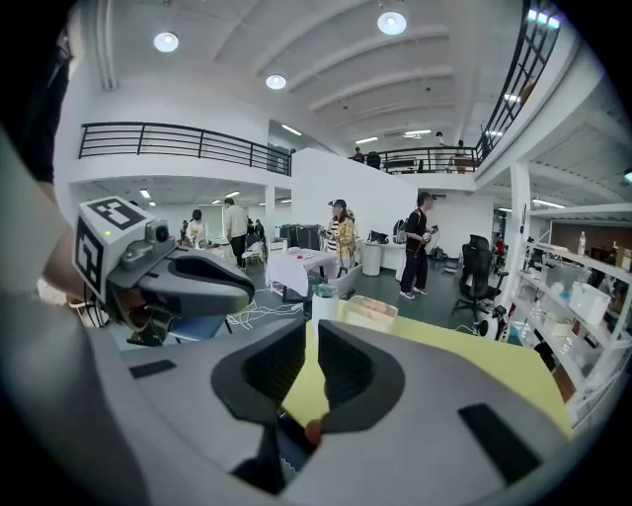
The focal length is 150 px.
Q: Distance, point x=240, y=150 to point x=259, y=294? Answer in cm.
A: about 409.9 cm
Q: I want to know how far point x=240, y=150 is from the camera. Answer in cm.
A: about 373.1 cm
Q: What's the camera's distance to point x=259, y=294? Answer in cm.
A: about 239.1 cm
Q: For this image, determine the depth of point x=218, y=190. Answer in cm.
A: about 490.4 cm
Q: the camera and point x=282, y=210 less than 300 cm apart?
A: no
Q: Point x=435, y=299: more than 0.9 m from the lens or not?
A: yes
